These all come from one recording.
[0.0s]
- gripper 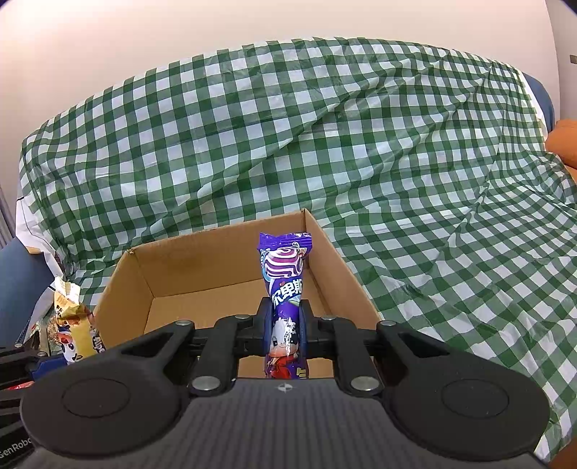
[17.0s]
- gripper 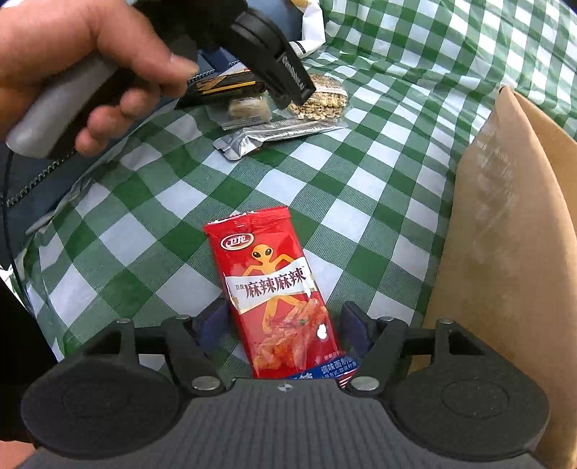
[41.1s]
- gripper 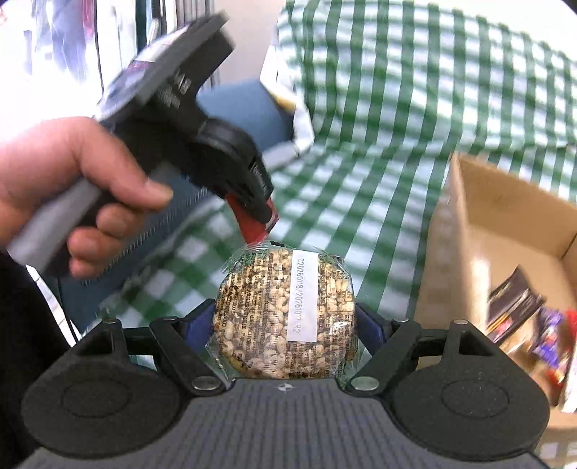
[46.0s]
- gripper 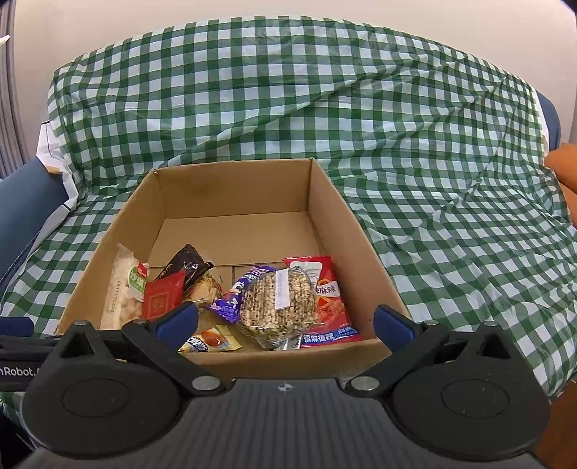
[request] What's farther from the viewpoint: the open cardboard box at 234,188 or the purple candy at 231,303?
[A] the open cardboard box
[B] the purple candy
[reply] A
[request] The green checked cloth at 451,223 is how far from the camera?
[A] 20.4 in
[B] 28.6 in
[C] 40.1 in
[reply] A
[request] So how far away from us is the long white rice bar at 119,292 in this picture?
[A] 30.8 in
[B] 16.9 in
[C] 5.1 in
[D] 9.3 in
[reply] D
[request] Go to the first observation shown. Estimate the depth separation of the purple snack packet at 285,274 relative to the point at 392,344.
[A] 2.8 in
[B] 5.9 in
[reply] A
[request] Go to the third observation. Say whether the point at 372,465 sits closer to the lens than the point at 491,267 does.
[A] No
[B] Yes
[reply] B
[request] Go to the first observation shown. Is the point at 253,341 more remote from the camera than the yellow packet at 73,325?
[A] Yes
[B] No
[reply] B
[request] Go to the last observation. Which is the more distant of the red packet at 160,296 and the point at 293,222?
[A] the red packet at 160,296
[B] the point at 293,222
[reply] B
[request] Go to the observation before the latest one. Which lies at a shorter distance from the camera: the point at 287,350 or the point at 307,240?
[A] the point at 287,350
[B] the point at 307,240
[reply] A
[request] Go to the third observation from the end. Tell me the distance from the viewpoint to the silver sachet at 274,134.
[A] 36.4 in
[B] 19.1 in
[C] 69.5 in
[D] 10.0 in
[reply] D
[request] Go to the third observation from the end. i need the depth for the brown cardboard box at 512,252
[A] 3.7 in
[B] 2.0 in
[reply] A
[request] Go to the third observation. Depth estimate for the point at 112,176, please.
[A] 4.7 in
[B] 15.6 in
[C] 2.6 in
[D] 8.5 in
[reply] A
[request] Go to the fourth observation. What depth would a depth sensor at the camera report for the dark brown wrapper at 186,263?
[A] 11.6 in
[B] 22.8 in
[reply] A
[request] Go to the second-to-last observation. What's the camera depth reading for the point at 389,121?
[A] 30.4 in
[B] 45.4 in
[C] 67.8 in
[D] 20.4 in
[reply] D
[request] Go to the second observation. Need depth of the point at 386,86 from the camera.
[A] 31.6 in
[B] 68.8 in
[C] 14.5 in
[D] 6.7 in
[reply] C
